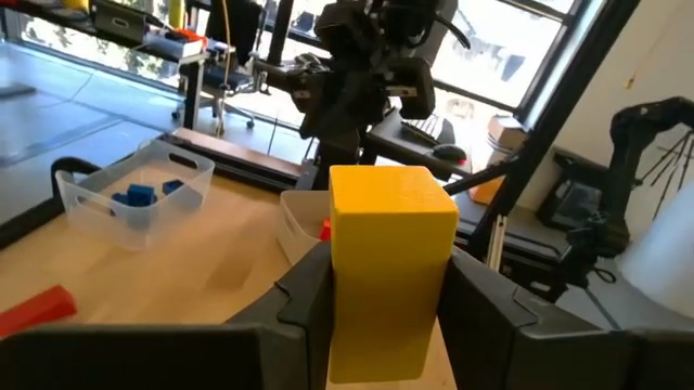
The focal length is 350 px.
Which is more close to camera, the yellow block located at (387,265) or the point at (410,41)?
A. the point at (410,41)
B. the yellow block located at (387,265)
B. the yellow block located at (387,265)
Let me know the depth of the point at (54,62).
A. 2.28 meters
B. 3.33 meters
B. 3.33 meters
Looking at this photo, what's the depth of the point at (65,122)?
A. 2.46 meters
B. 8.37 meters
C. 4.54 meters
A. 2.46 meters
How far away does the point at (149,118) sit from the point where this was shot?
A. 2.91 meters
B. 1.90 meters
A. 2.91 meters
